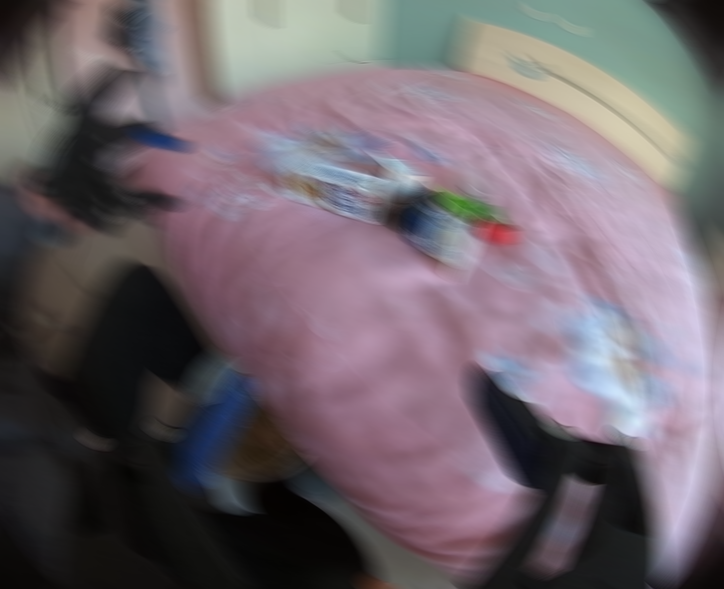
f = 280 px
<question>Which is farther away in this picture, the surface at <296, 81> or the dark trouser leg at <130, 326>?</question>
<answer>the surface at <296, 81></answer>
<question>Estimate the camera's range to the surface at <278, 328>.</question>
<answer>around 26.0 cm</answer>
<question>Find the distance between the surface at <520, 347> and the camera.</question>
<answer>around 23.8 cm</answer>
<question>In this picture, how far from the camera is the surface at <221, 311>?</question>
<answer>around 30.5 cm</answer>
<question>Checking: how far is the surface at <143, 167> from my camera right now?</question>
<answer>around 49.0 cm</answer>
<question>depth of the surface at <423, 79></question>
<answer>around 103.1 cm</answer>
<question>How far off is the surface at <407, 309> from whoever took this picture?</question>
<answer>around 26.1 cm</answer>
